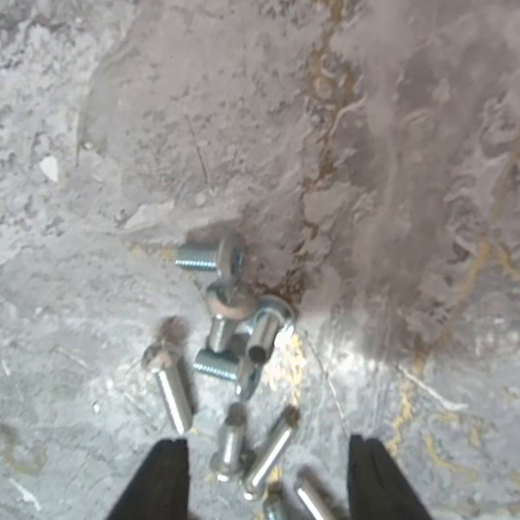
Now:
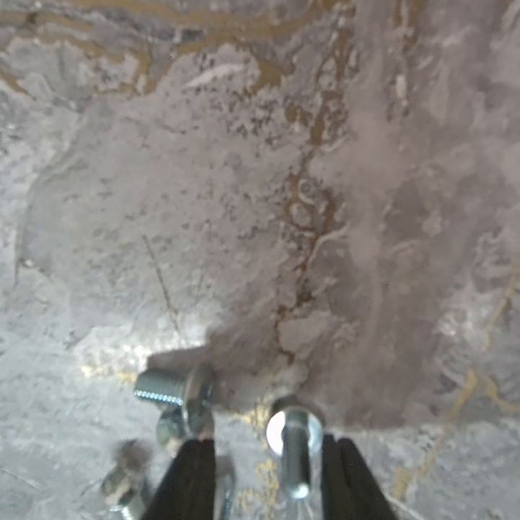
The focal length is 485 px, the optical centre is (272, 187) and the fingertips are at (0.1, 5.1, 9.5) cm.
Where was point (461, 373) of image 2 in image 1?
[473, 242]
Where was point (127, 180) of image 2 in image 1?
[173, 64]
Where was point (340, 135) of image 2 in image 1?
[356, 12]
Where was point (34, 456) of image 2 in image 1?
[85, 335]
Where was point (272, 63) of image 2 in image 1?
out of view
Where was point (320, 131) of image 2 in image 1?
[339, 9]
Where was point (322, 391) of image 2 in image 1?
[344, 263]
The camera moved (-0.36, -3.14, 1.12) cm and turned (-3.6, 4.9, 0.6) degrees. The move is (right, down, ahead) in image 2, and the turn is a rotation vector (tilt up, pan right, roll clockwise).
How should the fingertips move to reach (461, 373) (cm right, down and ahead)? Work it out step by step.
In image 1: (473, 242)
Lens distortion: small
Without the rotation = (473, 242) rotated by (3.6, -4.9, -0.6) degrees = (425, 208)
Disparity in y = 208 - 373 = -165 px
Pixels from centre = 208 - 187 = 21 px
Depth = (focal length * move down - pixels from centre * move ahead) / disparity = (485 * (-3.14) - 21 * 1.12) / (-165) = (-1522.9 - 23.52) / (-165) = -1546.42 / (-165) = 9.4 cm
Right of the camera: about 3.6 cm
Down from the camera: about 3.4 cm
From the fingertips = (right, down, depth) - fingertips = (3.6, 3.4, 9.4) - (0.1, 5.1, 9.5) = (3.5, -1.7, -0.1) cm
Between the fingers? maybe
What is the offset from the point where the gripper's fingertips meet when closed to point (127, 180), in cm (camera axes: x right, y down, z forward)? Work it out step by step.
In image 1: (173, 64)
Lens distortion: small
Without the rotation = (173, 64) rotated by (3.6, -4.9, -0.6) degrees = (125, 29)
Disparity in y = 29 - 180 = -151 px
Pixels from centre = 29 - 187 = -158 px
Depth = (focal length * move down - pixels from centre * move ahead) / disparity = (485 * (-3.14) - (-158) * 1.12) / (-151) = (-1522.9 - (-176.96)) / (-151) = -1345.94 / (-151) = 8.9 cm
Right of the camera = (x - centre x) * depth / focal length = (127 - 272) * 8.9 / 485 = -2.7 cm
Down from the camera = (y - centre y) * depth / focal length = (180 - 187) * 8.9 / 485 = -0.1 cm
From the fingertips = (right, down, depth) - fingertips = (-2.7, -0.1, 8.9) - (0.1, 5.1, 9.5) = (-2.8, -5.2, -0.6) cm
Between the fingers? no
